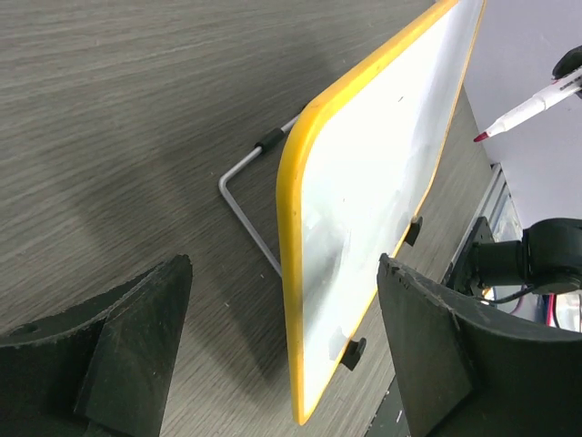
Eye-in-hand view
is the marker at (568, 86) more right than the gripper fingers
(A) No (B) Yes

(B)

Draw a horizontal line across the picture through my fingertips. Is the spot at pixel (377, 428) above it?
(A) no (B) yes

(A)

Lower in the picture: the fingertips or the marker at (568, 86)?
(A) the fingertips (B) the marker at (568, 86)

(A)

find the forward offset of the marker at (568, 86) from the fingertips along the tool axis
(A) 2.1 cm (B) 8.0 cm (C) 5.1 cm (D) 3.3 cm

(B)

